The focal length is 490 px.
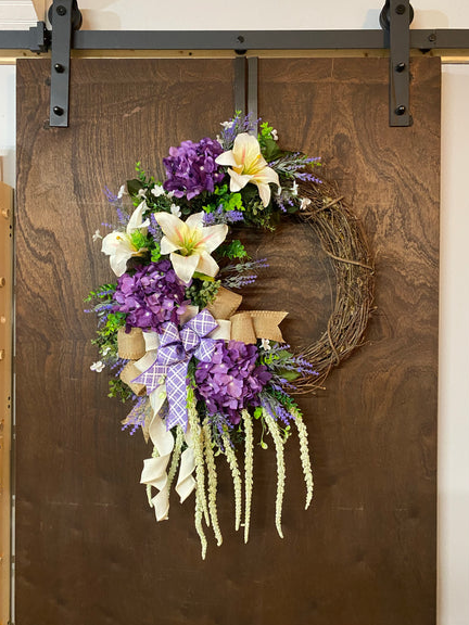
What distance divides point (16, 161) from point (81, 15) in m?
0.41

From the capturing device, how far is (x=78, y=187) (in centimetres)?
123

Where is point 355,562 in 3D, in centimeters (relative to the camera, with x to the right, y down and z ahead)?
(30, 62, 123)

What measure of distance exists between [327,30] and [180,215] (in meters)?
0.62

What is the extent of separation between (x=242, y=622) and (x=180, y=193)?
1.05m

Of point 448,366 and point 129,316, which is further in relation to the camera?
point 448,366

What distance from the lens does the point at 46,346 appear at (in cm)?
124

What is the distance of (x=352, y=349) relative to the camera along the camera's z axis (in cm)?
120

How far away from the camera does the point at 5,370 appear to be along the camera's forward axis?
1255mm

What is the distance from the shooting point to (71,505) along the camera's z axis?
4.07ft

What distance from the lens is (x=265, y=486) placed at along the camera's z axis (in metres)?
1.23

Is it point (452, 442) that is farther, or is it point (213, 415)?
point (452, 442)

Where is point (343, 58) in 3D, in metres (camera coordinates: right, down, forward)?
(0.27, -0.63, 1.20)

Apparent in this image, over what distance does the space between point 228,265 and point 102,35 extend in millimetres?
665

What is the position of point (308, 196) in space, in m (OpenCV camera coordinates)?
(0.18, -0.27, 1.16)

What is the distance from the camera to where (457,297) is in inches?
50.1

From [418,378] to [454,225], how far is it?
41cm

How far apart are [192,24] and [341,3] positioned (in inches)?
15.2

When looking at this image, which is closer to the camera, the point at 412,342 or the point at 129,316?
the point at 129,316

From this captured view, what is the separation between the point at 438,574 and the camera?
1.28m

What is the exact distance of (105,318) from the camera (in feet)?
3.85
